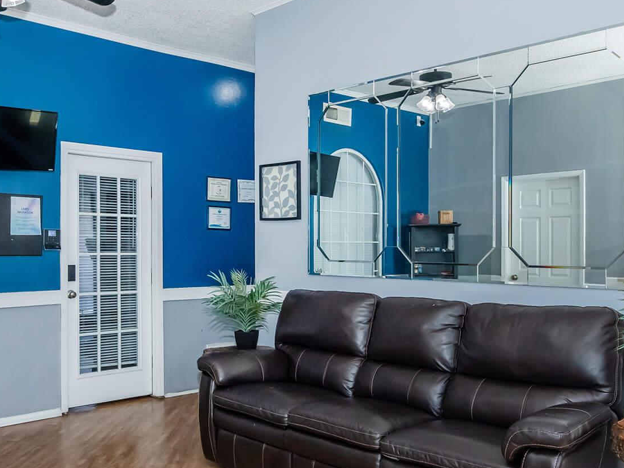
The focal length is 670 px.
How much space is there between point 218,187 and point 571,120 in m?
3.54

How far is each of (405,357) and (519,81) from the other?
5.13 feet

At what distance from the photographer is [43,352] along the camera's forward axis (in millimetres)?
5004

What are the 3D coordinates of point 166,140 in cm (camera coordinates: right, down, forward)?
(-133, -83, 600)

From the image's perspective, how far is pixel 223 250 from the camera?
646 cm

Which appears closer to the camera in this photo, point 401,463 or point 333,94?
point 401,463

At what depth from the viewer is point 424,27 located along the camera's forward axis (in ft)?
14.0

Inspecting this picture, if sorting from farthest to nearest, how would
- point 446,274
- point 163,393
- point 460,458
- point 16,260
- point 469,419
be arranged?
point 163,393
point 16,260
point 446,274
point 469,419
point 460,458

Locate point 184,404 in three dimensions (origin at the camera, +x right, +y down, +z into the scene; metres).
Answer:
(-1.12, 1.49, 5.63)

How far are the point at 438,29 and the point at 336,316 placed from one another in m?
1.78

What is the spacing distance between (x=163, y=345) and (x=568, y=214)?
365 centimetres

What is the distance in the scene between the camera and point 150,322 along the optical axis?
5872 mm

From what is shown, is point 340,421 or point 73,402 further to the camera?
point 73,402

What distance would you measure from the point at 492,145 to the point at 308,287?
1.59 meters

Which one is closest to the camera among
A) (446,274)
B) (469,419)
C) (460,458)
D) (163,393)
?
(460,458)

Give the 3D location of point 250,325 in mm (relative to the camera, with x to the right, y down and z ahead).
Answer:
(-469, 686, 4939)

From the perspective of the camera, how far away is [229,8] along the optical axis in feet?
17.0

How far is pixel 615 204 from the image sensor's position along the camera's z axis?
346 cm

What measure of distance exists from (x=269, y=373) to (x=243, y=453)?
545mm

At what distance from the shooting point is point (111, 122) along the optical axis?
5.60 metres

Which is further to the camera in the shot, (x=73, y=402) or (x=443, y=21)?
(x=73, y=402)

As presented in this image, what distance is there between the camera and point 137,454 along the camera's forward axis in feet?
13.7

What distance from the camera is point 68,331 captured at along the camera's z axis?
5.24 metres
